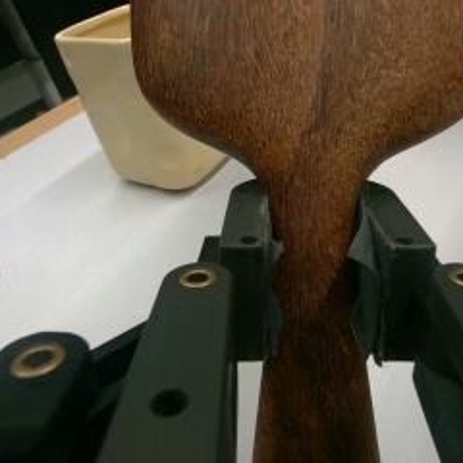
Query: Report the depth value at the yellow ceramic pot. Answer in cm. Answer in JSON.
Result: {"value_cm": 28.4}
